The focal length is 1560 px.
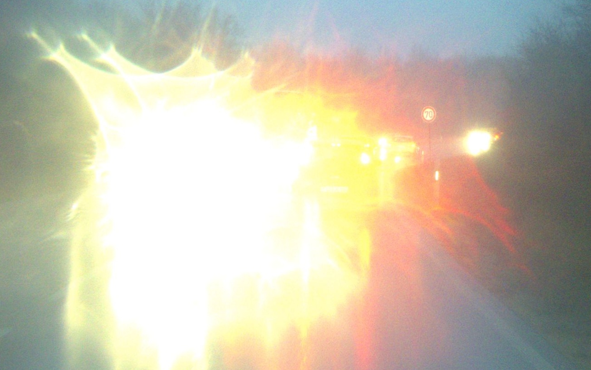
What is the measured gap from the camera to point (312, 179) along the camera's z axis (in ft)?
93.8

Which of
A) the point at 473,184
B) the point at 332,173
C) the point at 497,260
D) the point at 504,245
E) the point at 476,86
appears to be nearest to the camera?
the point at 497,260

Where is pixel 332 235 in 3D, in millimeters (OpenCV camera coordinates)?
(684, 932, 28762)

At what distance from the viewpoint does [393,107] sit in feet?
242

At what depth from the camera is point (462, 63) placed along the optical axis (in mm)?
72954

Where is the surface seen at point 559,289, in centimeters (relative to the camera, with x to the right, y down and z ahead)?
(273, 107, 1609)

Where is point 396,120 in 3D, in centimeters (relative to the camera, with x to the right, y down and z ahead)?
(475, -299, 7346)

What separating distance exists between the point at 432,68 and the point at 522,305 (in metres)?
58.8

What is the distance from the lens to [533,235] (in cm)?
2172

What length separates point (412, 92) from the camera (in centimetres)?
7326

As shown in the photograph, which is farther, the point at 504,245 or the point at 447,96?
the point at 447,96

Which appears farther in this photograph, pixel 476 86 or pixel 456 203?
pixel 476 86

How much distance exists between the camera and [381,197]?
28.6 metres

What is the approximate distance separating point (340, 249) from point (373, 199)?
1075mm

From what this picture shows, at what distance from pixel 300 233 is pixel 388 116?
44724 millimetres

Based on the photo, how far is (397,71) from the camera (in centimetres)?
7314

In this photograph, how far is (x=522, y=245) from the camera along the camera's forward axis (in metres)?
21.7

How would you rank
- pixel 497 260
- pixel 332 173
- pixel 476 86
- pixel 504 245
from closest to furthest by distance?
pixel 497 260 < pixel 504 245 < pixel 332 173 < pixel 476 86

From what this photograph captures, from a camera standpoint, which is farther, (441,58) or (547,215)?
(441,58)

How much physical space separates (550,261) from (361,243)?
10.2 metres

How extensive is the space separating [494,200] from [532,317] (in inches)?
728

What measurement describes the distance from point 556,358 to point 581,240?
9.25 meters

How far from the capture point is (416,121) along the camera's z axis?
73.3 metres
